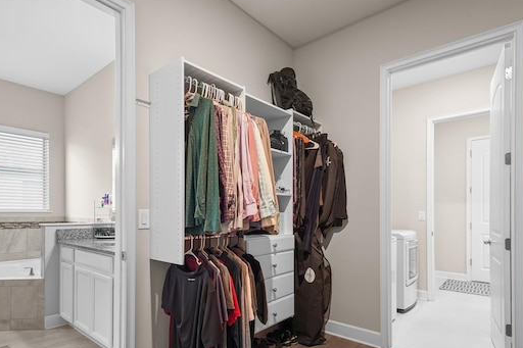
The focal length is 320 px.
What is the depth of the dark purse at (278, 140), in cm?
258.4
